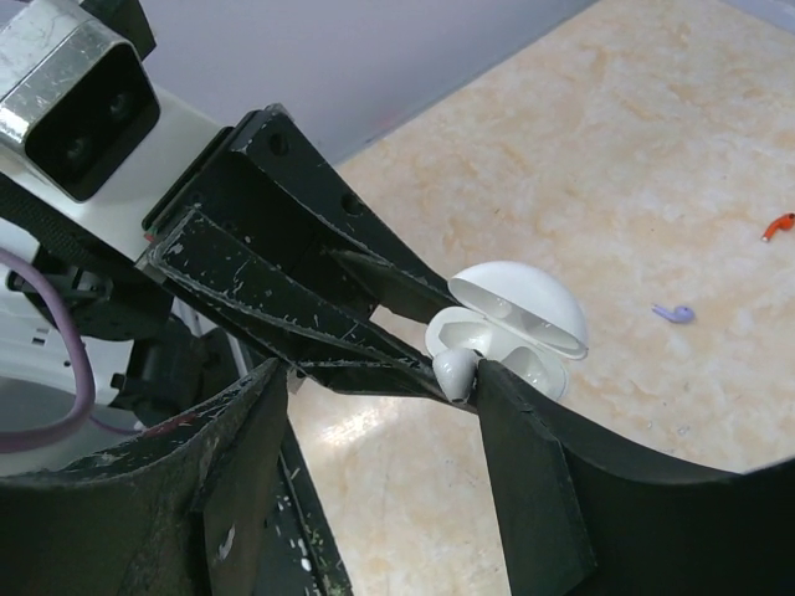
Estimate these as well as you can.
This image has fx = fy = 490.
**Question:** Pick the bigger one in real life: the lid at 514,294 or the white earbud.
**Answer:** the lid

**Question:** Where the lid at 514,294 currently is, that's where the white earbud at 454,365 should go; what's the move in the camera's left/right, up/down and forward/back directions?
**Answer:** right: 1.7 centimeters, up: 2.1 centimeters, back: 0.3 centimeters

**Question:** Going from the white charging case at 519,319 to the lid at 514,294, what are the camera-frame left/right, up/down and forward/back distances?
**Answer:** left: 0.3 centimeters, up: 0.7 centimeters, back: 0.5 centimeters

